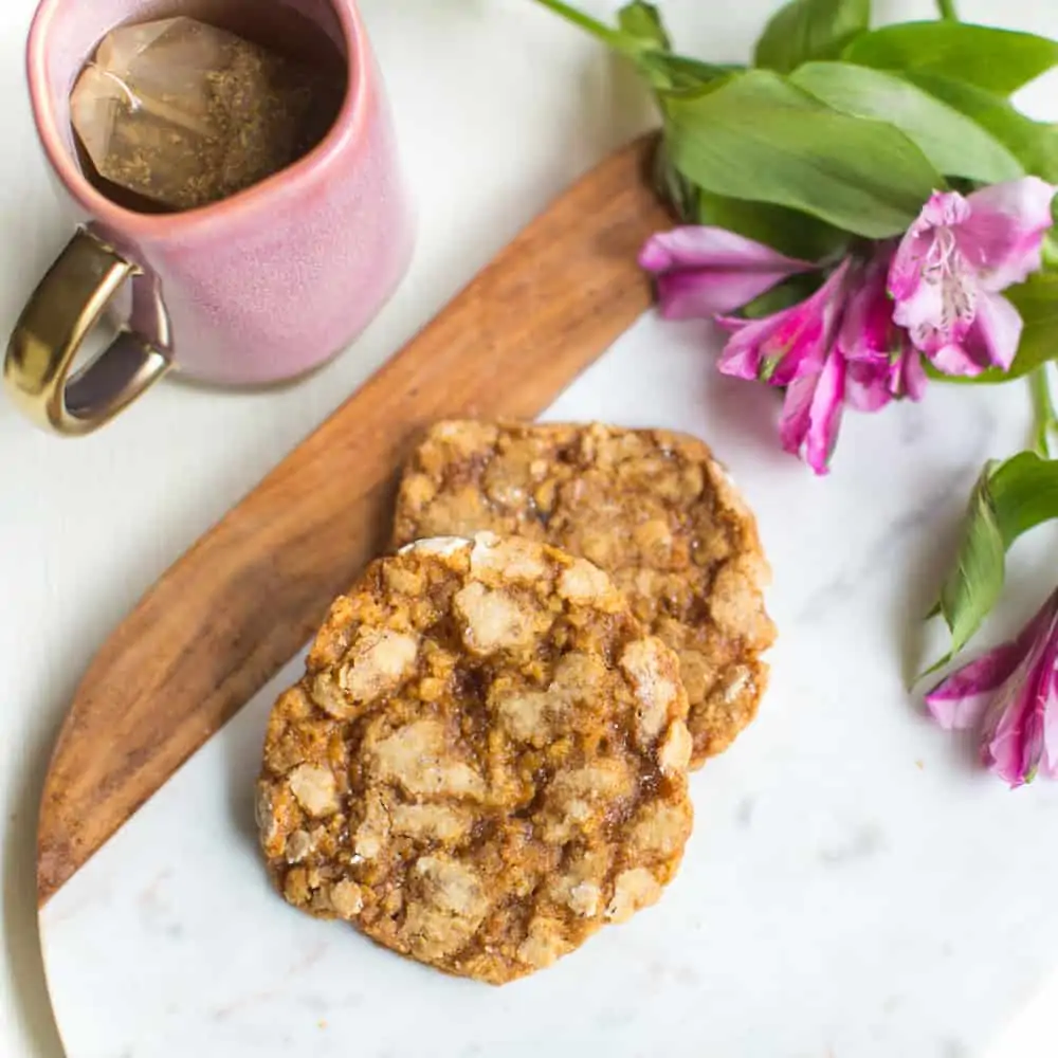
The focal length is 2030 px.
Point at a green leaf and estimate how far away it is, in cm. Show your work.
Location: (798, 154)
Edge pixels: (667, 112), (929, 195)
Apparent size = √((929 − 667)² + (195 − 112)²) = 275 px
True size ≈ 6.1 cm
Distance from the camera = focal length × true size / apparent size = 2030 × 6.1 / 275 = 45.0 cm
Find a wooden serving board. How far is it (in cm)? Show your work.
Location: (339, 507)
Edge pixels: (37, 888), (651, 137)
Apparent size = √((651 − 37)² + (888 − 137)²) = 970 px
True size ≈ 22.6 cm
Distance from the camera = focal length × true size / apparent size = 2030 × 22.6 / 970 = 47.3 cm
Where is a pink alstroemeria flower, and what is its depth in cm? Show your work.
Location: (798, 365)
Edge pixels: (791, 308), (817, 473)
Apparent size = √((817 − 791)² + (473 − 308)²) = 167 px
True size ≈ 3.8 cm
Distance from the camera = focal length × true size / apparent size = 2030 × 3.8 / 167 = 46.2 cm
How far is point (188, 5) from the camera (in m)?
0.421
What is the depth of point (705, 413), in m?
0.482
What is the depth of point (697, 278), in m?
0.473
